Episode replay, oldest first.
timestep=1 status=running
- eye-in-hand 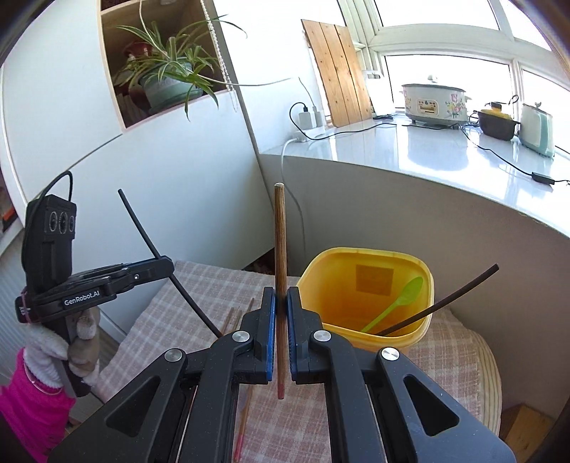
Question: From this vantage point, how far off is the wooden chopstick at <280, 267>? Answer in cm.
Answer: 11.4 centimetres.

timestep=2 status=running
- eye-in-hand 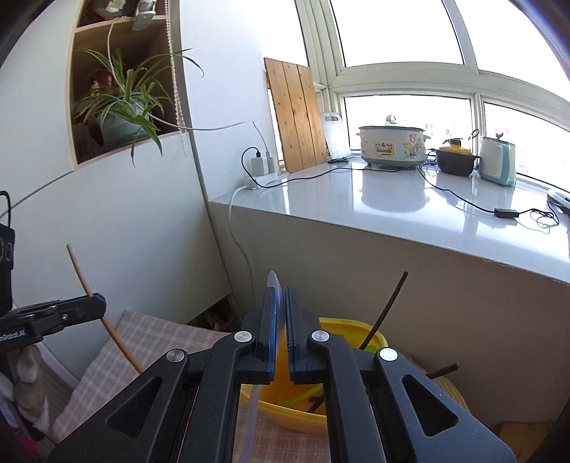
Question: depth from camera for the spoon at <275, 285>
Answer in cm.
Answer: 12.0 centimetres.

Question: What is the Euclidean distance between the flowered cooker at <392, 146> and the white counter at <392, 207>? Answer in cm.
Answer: 37.5 centimetres.

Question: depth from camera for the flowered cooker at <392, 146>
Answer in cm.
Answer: 60.4 centimetres.

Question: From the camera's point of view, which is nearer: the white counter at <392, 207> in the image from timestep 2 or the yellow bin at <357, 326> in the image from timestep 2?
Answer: The yellow bin.

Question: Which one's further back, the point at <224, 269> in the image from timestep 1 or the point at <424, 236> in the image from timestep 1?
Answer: The point at <224, 269> in the image from timestep 1.

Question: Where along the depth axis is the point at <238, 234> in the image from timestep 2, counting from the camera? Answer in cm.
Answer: 51.8 centimetres.

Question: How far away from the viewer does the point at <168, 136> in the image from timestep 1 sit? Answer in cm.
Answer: 42.5 centimetres.

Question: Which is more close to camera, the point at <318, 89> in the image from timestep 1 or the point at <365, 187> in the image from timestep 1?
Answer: The point at <365, 187> in the image from timestep 1.

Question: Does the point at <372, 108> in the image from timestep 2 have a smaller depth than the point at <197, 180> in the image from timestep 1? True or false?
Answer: False.

